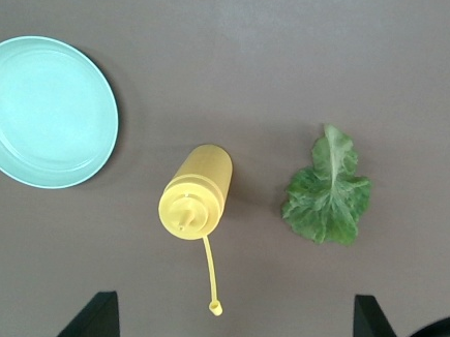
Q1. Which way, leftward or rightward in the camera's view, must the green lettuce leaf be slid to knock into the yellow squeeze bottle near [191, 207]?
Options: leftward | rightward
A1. leftward

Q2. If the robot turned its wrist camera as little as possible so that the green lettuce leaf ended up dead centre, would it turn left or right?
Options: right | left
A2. right

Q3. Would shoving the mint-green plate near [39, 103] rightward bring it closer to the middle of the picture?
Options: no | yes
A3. yes

